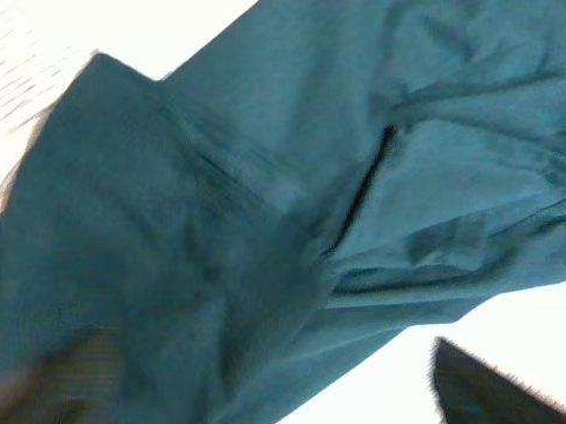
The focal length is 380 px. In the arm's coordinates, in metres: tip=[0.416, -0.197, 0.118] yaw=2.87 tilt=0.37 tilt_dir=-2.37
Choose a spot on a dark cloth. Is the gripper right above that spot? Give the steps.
Dark cloth: pixel (373, 171)
Spot straight below the gripper: (227, 245)
Gap right in the image ≈ 0.079 m
Gap up in the image ≈ 0.042 m
Image right, in the arm's axes = (cos(yaw), sin(yaw)) = (cos(2.87), sin(2.87)) = (-0.963, 0.268)
Image up, in the arm's axes = (-sin(yaw), cos(yaw)) = (-0.268, -0.963)
Move = gap right * image right + gap up * image up = 0.079 * (-0.963, 0.268) + 0.042 * (-0.268, -0.963) = (-0.087, -0.019) m
Target = tip + move = (0.416, -0.197) + (-0.087, -0.019) = (0.329, -0.216) m
Length of the move = sqrt((-0.087)^2 + (-0.019)^2) = 0.089 m
Lined up (within 0.02 m)? 0.089 >= 0.02, so no
